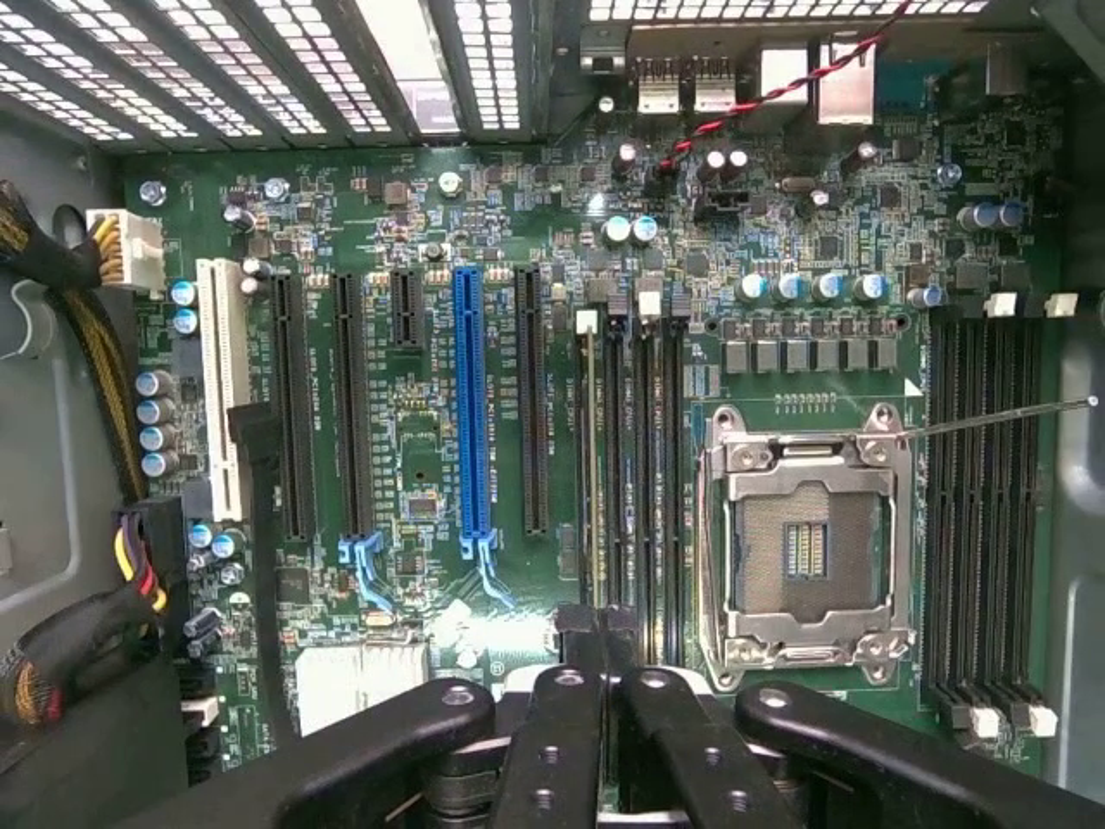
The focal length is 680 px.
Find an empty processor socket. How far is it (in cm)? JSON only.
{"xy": [810, 546], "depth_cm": 24.1}
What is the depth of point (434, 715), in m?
0.10
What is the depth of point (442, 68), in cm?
17.2
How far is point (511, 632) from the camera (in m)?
0.24
